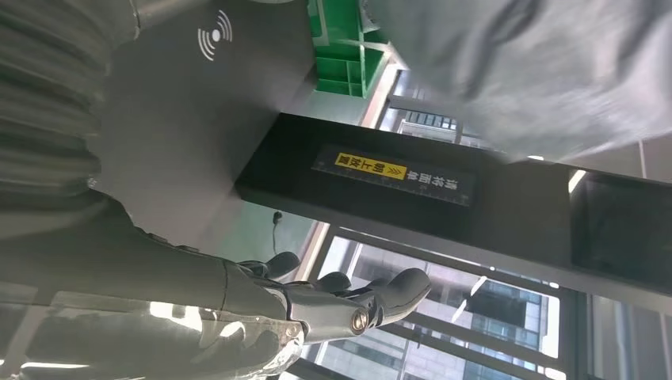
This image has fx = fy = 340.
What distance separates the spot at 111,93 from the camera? 255 millimetres.
